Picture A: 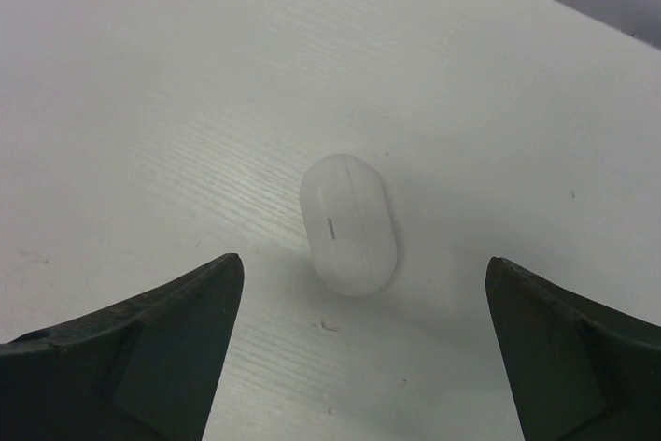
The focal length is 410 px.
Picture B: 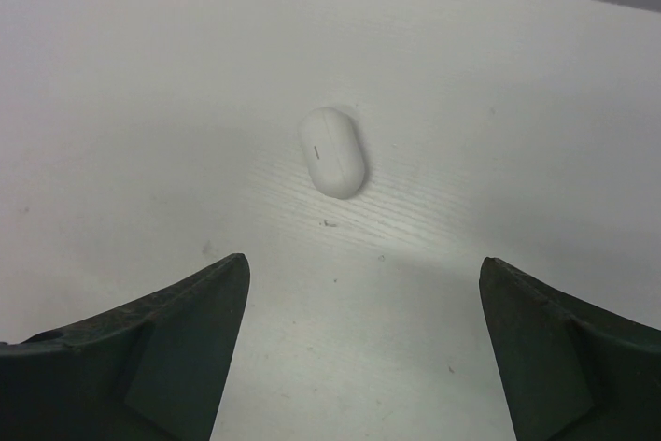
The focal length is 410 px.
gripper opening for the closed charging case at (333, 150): 0.041m
